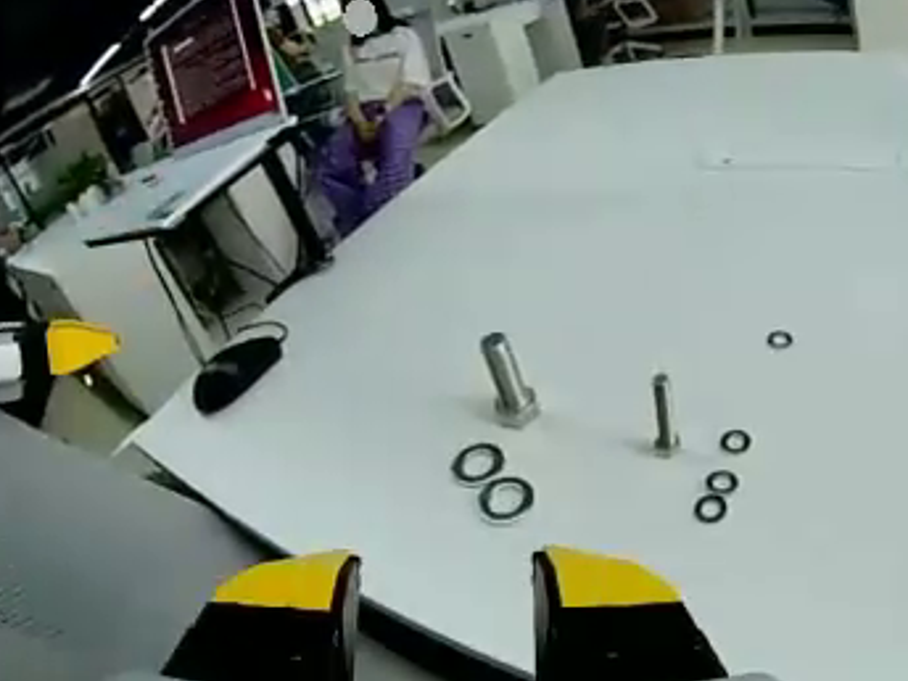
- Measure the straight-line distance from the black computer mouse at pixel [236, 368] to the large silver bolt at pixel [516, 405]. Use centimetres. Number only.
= 31.2
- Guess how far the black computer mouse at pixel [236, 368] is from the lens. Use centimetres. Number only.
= 55.3
